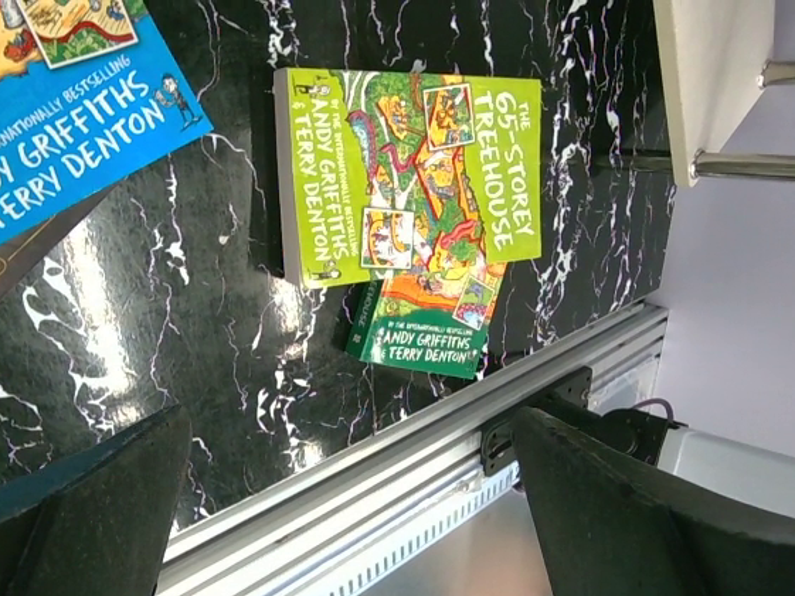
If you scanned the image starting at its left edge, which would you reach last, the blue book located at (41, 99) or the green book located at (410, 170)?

the green book

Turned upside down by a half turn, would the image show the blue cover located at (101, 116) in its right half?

yes

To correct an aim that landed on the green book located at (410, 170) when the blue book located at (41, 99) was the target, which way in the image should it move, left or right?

left

